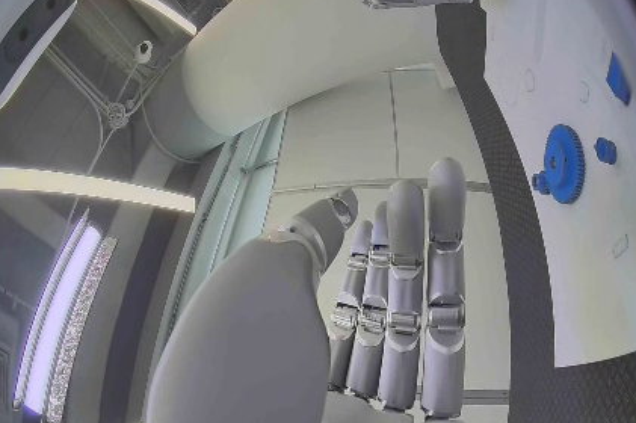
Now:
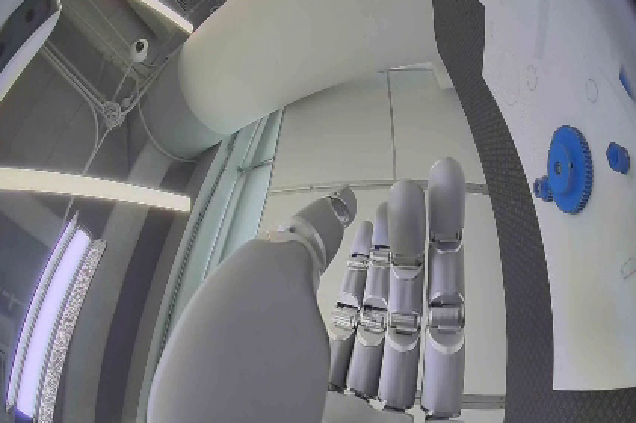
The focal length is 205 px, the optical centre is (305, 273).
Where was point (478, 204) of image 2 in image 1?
[477, 203]
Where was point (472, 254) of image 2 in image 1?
[471, 251]
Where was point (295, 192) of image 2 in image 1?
[299, 192]
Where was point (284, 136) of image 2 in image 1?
[288, 137]
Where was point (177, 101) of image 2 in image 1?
[181, 103]
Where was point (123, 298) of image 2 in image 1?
[127, 298]
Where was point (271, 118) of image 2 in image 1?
[273, 119]
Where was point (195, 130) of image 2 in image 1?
[199, 131]
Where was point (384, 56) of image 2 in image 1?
[386, 57]
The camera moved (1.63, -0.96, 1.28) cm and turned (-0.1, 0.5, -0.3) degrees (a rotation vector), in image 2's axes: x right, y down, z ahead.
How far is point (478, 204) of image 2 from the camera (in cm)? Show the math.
In image 1: (477, 203)
Lens distortion: too large to triangulate
Depth ≈ 84.2 cm
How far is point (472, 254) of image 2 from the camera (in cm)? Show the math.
In image 1: (471, 251)
Lens distortion: too large to triangulate
Depth ≈ 81.5 cm
